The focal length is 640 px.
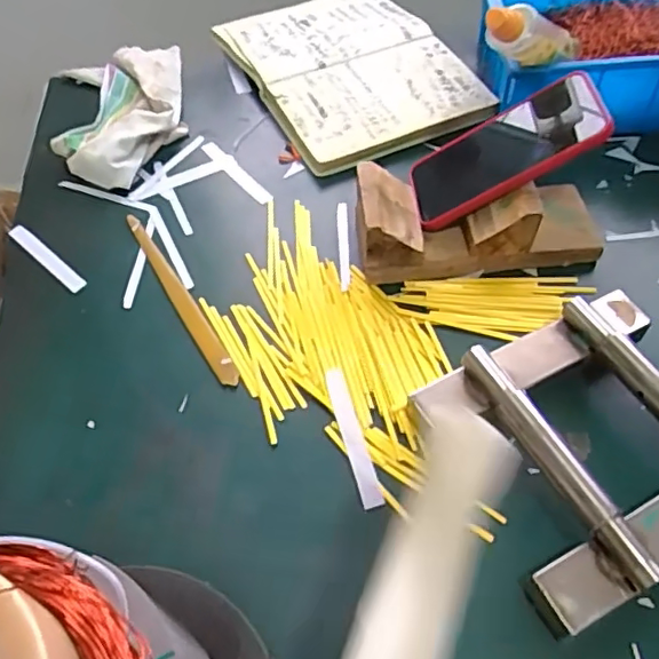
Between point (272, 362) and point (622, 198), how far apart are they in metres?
0.36

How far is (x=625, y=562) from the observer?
37.2cm

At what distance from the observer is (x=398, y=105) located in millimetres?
654

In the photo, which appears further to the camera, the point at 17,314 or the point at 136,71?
the point at 136,71

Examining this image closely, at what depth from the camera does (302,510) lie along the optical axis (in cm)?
43.0

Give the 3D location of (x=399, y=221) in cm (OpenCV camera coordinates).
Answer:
(5.7, -8.8, 51.9)

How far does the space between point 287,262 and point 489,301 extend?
17.5cm

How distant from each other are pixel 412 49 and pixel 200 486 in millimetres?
527

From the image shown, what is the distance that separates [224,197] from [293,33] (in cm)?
25.5

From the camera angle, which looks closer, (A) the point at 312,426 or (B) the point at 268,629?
(B) the point at 268,629

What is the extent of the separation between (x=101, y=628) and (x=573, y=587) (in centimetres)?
27.1

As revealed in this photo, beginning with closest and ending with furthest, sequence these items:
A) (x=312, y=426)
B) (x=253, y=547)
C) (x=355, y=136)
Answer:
(x=253, y=547) → (x=312, y=426) → (x=355, y=136)

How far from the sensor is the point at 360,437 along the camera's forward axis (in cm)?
46.3

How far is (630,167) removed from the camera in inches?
24.14

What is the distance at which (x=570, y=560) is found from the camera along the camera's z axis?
0.39 meters

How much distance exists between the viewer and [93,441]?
1.542 feet

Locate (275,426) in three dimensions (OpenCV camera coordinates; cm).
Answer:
(-4.0, 7.1, 47.2)

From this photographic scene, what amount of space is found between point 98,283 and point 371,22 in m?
0.45

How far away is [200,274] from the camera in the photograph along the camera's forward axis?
0.56 meters

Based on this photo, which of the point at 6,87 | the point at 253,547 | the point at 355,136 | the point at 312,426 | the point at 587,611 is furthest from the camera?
the point at 6,87

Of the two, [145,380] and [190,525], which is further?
[145,380]

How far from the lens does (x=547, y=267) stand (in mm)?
547

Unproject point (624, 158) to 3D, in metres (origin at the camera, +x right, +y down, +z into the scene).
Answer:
(0.289, -0.168, 0.627)
